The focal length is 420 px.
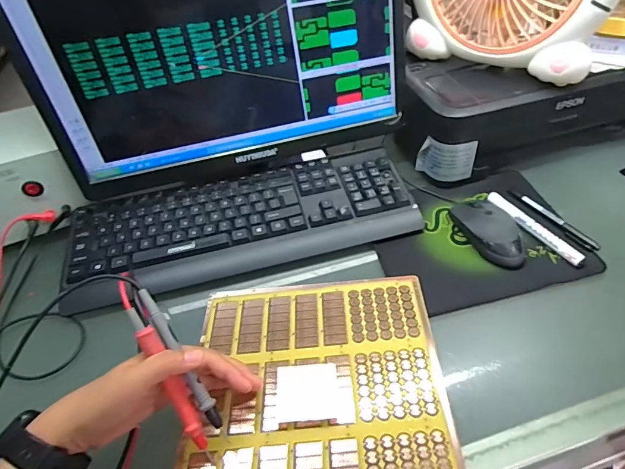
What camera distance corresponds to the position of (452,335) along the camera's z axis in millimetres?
755

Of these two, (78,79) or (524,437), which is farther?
(78,79)

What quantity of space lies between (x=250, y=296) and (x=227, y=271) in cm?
4.6

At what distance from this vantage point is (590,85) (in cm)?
55.2

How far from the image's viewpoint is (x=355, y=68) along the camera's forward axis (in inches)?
21.15

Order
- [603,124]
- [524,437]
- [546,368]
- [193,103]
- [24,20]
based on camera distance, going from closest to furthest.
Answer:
1. [524,437]
2. [24,20]
3. [603,124]
4. [546,368]
5. [193,103]

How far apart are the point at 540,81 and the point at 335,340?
435mm

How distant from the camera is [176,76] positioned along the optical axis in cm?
49.7

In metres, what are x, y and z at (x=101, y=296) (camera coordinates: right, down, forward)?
(-0.236, 0.070, 0.493)

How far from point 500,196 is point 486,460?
332 mm

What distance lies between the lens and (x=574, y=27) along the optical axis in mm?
475

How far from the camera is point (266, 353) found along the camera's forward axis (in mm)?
435

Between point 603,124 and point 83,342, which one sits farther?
point 603,124

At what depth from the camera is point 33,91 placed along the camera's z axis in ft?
1.58

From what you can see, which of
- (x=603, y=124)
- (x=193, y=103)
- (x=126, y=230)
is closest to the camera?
(x=126, y=230)

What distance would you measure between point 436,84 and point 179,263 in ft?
1.37

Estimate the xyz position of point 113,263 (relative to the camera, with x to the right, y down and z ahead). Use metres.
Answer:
(-0.226, 0.033, 0.499)

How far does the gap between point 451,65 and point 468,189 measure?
0.18m

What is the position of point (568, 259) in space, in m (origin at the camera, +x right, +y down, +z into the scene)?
(0.301, 0.030, 0.473)

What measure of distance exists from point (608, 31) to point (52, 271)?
32.16 inches

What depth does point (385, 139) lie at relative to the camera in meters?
0.70

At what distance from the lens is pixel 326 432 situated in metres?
0.37

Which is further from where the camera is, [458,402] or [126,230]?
[458,402]
